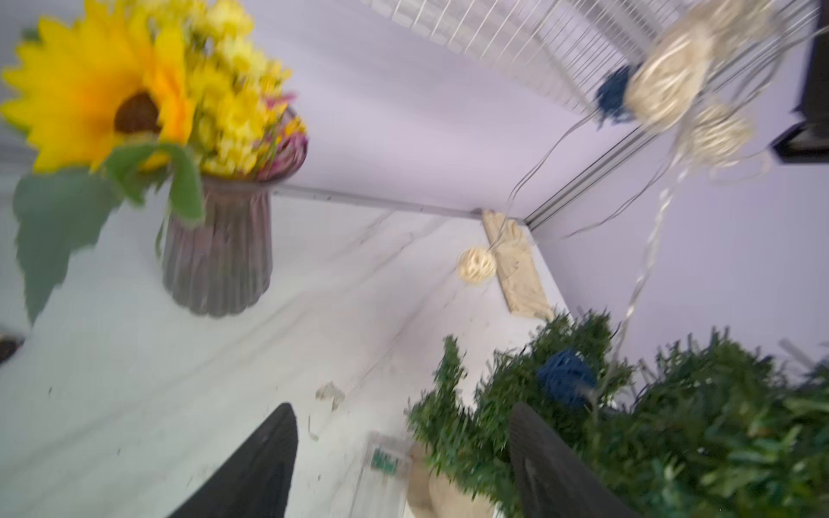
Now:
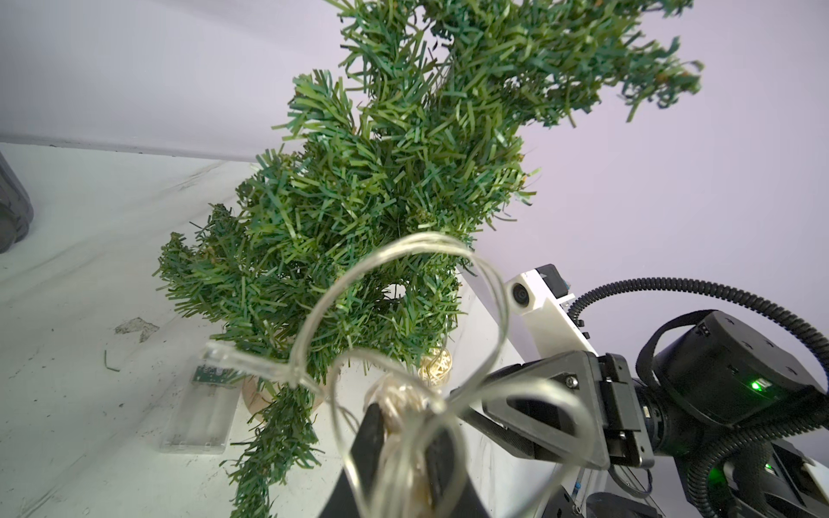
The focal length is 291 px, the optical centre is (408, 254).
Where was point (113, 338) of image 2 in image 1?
[314, 402]
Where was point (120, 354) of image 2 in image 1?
[318, 421]
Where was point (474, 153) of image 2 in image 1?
moved
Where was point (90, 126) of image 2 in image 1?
[304, 176]
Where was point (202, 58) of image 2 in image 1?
[407, 127]
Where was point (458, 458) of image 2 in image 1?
moved
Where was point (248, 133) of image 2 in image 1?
[417, 185]
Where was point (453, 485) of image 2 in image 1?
on the gripper
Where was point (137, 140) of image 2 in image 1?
[332, 187]
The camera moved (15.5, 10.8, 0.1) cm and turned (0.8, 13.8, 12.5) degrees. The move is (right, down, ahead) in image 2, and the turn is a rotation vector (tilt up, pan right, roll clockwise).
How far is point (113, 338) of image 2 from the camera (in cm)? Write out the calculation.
Same point in image 1: (314, 402)
Lens distortion: small, but non-square pixels can throw off triangulation
Depth ≈ 29.3 cm
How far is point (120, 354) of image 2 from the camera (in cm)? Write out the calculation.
Same point in image 1: (318, 421)
Lens distortion: small, but non-square pixels can throw off triangulation
Depth ≈ 28.8 cm
